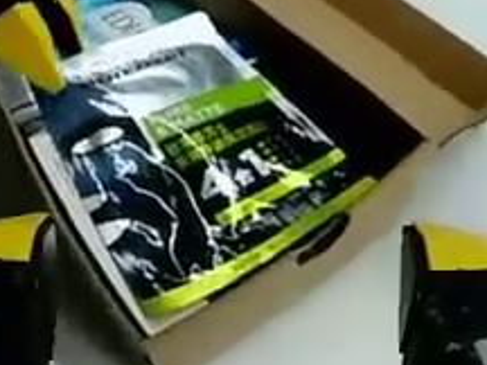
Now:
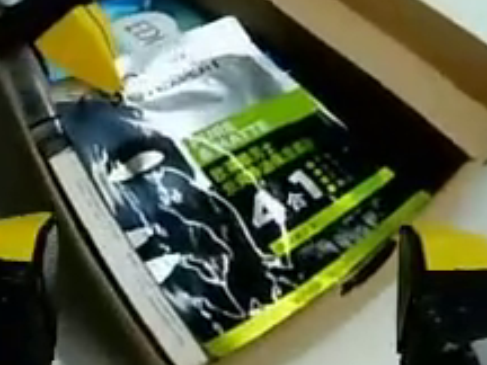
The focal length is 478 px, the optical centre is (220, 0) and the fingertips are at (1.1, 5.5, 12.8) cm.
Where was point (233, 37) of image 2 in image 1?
[201, 27]
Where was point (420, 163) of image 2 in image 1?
[374, 144]
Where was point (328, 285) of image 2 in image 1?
[269, 255]
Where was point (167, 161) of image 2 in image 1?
[126, 136]
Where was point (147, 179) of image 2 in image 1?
[106, 151]
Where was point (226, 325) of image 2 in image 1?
[166, 286]
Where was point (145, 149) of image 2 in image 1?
[106, 126]
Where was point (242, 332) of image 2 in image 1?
[182, 293]
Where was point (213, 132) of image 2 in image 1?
[171, 112]
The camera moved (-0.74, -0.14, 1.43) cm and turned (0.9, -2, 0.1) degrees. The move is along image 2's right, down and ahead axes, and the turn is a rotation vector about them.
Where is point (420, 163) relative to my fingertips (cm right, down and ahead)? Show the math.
In image 1: (374, 144)
Lens distortion: too large to triangulate
Depth by eye ≈ 20.3 cm
Right of the camera ≈ 9.5 cm
Down from the camera ≈ 7.7 cm
From the fingertips = (right, down, depth) − fingertips = (9.5, 7.7, 20.3) − (1.1, 5.5, 12.8) = (8.4, 2.2, 7.5) cm
Would the fingertips close on that exact spot? no
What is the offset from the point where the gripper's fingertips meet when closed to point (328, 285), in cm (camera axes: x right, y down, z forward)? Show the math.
In image 1: (269, 255)
Lens distortion: too large to triangulate
Depth by eye ≈ 14.8 cm
Right of the camera ≈ 3.9 cm
Down from the camera ≈ 10.3 cm
From the fingertips = (right, down, depth) − fingertips = (3.9, 10.3, 14.8) − (1.1, 5.5, 12.8) = (2.8, 4.8, 2.0) cm
Would the fingertips close on that exact spot? no
